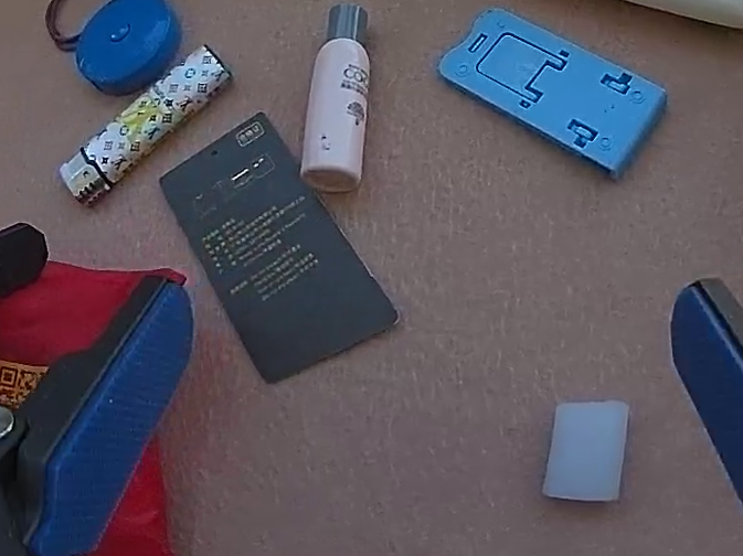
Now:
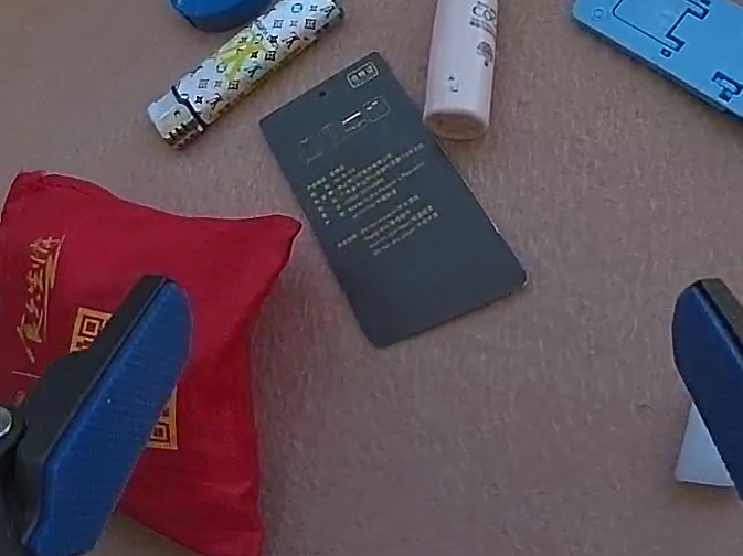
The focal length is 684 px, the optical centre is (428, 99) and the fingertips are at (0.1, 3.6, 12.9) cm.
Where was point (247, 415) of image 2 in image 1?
[156, 448]
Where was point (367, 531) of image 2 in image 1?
[268, 550]
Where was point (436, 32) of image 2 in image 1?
[312, 94]
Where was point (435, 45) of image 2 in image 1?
[311, 107]
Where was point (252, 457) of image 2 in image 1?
[160, 487]
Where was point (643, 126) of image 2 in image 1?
[504, 173]
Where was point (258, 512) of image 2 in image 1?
[168, 537]
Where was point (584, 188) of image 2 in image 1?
[450, 233]
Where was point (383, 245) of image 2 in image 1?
[270, 290]
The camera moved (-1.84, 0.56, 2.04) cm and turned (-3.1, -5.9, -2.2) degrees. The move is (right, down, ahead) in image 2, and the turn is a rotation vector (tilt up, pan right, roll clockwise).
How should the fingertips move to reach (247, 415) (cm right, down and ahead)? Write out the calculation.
Same point in image 1: (156, 448)
Lens distortion: too large to triangulate
Depth ~ 16.5 cm
Right of the camera ~ -4.9 cm
Down from the camera ~ 8.5 cm
Offset = (right, down, depth) - fingertips = (-4.9, 8.5, 16.5) - (0.1, 3.6, 12.9) = (-5.0, 4.9, 3.6) cm
Would the fingertips close on that exact spot? no
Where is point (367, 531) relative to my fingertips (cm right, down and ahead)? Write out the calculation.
Same point in image 1: (268, 550)
Lens distortion: too large to triangulate
Depth ~ 16.3 cm
Right of the camera ~ -1.7 cm
Down from the camera ~ 12.1 cm
Offset = (right, down, depth) - fingertips = (-1.7, 12.1, 16.3) - (0.1, 3.6, 12.9) = (-1.8, 8.5, 3.4) cm
Would the fingertips close on that exact spot? no
